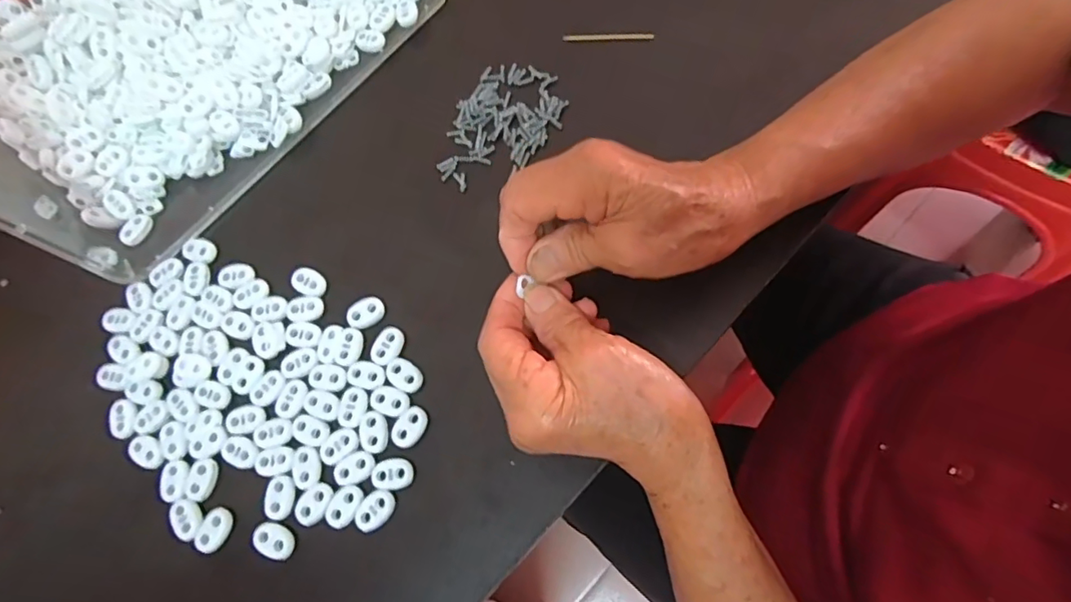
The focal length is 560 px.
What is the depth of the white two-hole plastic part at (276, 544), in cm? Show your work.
Endpoints: (251, 541), (295, 541)
Actual span ≈ 2.3 cm
Span in pixels = 295 − 251 = 44 px
Depth = focal length × actual span / span in pixels = 560 × 2.3 / 44 = 29.3 cm
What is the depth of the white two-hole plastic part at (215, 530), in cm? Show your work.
Endpoints: (226, 508), (202, 553)
Actual span ≈ 2.8 cm
Span in pixels = √((226 − 202)² + (553 − 508)²) = 51 px
Depth = focal length × actual span / span in pixels = 560 × 2.8 / 51 = 30.7 cm
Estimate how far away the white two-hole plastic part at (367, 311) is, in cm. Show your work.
Endpoints: (346, 313), (384, 313)
Actual span ≈ 2.2 cm
Span in pixels = 384 − 346 = 38 px
Depth = focal length × actual span / span in pixels = 560 × 2.2 / 38 = 32.4 cm
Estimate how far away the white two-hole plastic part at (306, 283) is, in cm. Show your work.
Endpoints: (290, 282), (326, 282)
Actual span ≈ 2.2 cm
Span in pixels = 326 − 290 = 36 px
Depth = focal length × actual span / span in pixels = 560 × 2.2 / 36 = 34.2 cm
